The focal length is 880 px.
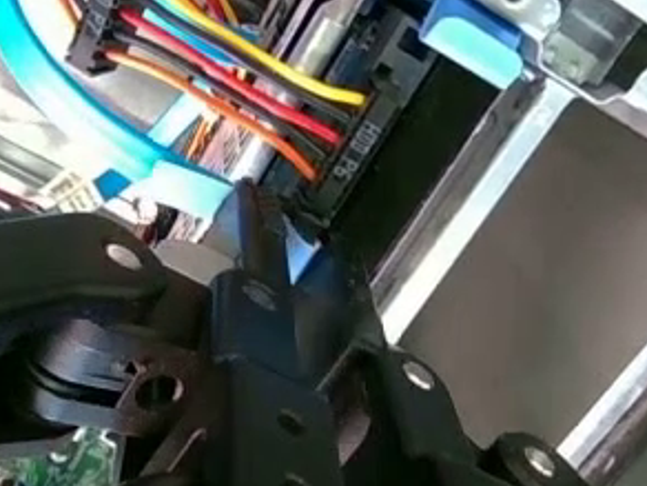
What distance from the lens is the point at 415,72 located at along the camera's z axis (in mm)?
154

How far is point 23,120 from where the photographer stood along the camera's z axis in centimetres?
30.0

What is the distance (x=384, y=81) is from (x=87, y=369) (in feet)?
0.246

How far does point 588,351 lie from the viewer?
21.2 centimetres

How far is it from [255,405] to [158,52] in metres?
0.083

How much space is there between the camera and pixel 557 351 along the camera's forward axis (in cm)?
22.5

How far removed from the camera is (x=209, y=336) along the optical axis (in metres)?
0.107

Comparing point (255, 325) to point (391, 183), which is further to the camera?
point (391, 183)

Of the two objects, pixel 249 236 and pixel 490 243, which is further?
pixel 490 243

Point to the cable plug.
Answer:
(111, 7)

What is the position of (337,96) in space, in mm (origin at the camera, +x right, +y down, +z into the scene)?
(2, -24, 150)

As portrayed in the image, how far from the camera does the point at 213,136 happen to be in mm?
224

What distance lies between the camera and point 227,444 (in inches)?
3.34

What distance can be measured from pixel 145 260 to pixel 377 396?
0.036 meters

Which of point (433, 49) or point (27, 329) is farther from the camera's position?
point (433, 49)

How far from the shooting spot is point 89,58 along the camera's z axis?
0.150 meters

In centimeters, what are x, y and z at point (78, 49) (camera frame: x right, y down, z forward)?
(-4.2, -3.3, 14.8)

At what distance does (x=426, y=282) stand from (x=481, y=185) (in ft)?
0.068
